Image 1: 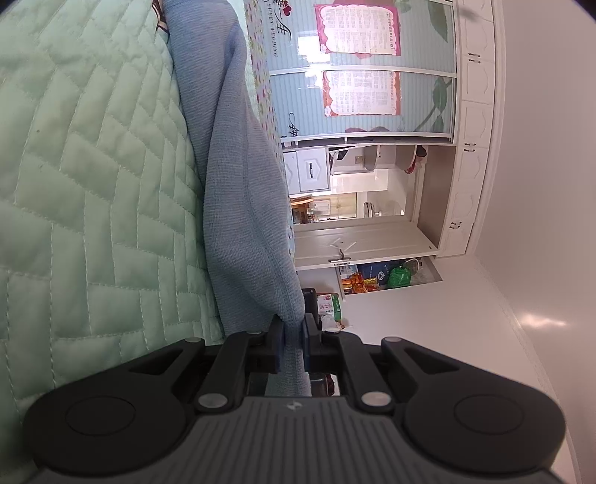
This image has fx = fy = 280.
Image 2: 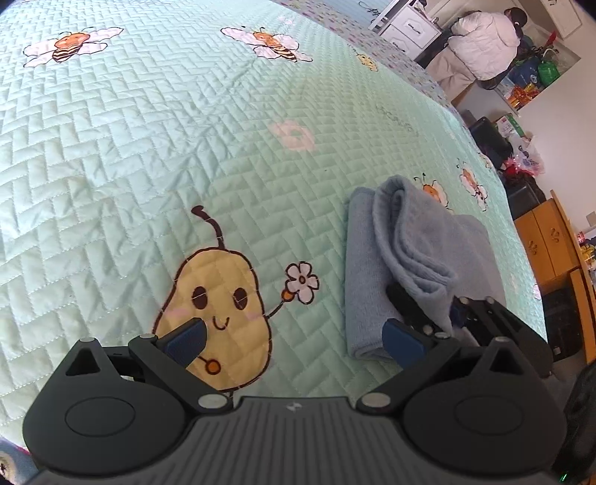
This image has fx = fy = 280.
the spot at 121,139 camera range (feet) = 0.6
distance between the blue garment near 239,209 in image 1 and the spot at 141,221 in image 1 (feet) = 0.2
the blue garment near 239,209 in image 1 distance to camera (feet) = 0.5
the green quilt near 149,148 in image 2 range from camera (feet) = 0.6
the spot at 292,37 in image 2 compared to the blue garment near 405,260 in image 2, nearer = blue garment near 405,260 in image 2
